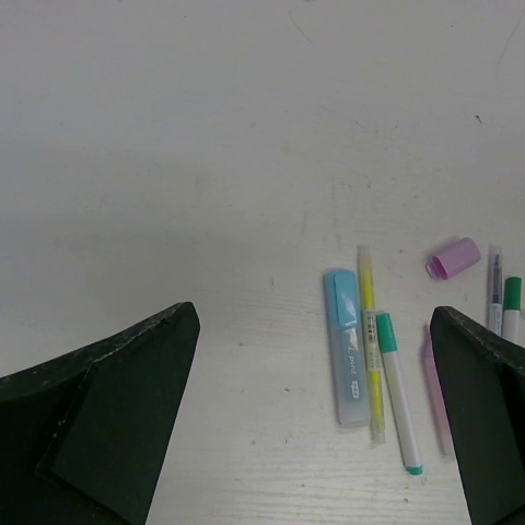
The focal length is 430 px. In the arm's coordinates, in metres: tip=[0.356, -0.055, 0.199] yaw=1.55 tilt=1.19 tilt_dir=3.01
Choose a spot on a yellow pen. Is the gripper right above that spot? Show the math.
Yellow pen: pixel (373, 360)
Where the gripper would land: (256, 356)
Gap right in the image ~ 0.089 m
Gap up in the image ~ -0.001 m
Image right, in the arm's axes = (cos(yaw), sin(yaw)) = (cos(1.55), sin(1.55)) = (0.021, 1.000)
Image up, in the arm's axes = (-sin(yaw), cos(yaw)) = (-1.000, 0.021)
Move = gap right * image right + gap up * image up = 0.089 * (0.021, 1.000) + (-0.001) * (-1.000, 0.021) = (0.003, 0.089) m
Target = tip + move = (0.356, -0.055) + (0.003, 0.089) = (0.359, 0.034) m
Distance to move = sqrt(0.003**2 + 0.089**2) = 0.089 m
Lined up (within 0.02 m)? 0.089 >= 0.02, so no
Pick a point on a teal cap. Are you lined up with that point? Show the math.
Teal cap: pixel (385, 330)
Where the gripper would land: (256, 356)
Gap right in the image ~ 0.099 m
Gap up in the image ~ 0.021 m
Image right, in the arm's axes = (cos(yaw), sin(yaw)) = (cos(1.55), sin(1.55)) = (0.021, 1.000)
Image up, in the arm's axes = (-sin(yaw), cos(yaw)) = (-1.000, 0.021)
Move = gap right * image right + gap up * image up = 0.099 * (0.021, 1.000) + 0.021 * (-1.000, 0.021) = (-0.019, 0.099) m
Target = tip + move = (0.356, -0.055) + (-0.019, 0.099) = (0.337, 0.044) m
Distance to move = sqrt((-0.019)**2 + 0.099**2) = 0.101 m
Lined up (within 0.02 m)? 0.101 >= 0.02, so no
